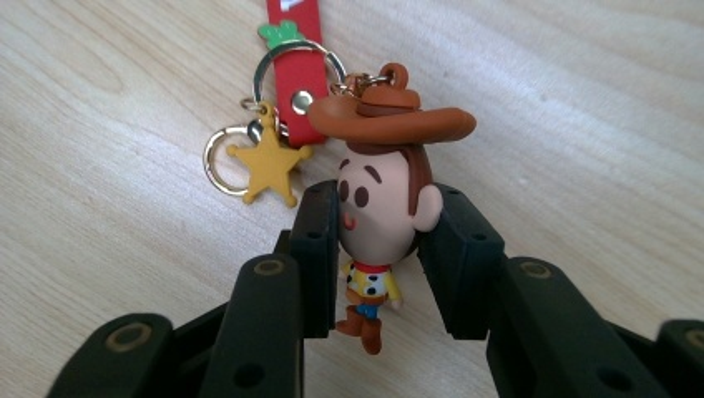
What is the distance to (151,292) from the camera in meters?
0.128

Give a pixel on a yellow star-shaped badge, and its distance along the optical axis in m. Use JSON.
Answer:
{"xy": [268, 165], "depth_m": 0.116}

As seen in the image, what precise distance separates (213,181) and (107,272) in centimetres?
5.2

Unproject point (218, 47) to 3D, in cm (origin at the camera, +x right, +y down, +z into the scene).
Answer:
(-4.4, -5.1, 12.0)

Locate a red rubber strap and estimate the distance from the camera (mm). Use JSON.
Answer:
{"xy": [298, 63], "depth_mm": 114}

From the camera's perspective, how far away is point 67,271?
0.129 meters

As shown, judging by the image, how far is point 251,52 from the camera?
0.120 m

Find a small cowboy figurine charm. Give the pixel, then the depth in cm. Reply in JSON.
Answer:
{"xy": [382, 218], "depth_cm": 8.8}

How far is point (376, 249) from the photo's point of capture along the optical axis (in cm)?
9.0

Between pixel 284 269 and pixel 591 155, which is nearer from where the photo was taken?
pixel 284 269

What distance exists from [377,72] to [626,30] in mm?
81

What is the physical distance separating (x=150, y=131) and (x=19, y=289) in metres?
0.076

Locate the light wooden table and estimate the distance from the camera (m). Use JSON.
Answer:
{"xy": [581, 125], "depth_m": 0.119}

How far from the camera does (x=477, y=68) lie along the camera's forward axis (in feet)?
0.387

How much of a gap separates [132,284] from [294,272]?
0.090 metres

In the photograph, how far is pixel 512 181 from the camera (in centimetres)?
12.1

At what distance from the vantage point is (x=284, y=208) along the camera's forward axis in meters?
0.124

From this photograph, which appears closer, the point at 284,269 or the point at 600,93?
the point at 284,269

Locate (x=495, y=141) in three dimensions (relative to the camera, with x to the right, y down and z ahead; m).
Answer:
(0.048, -0.019, 0.120)

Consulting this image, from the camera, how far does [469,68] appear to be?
118 mm
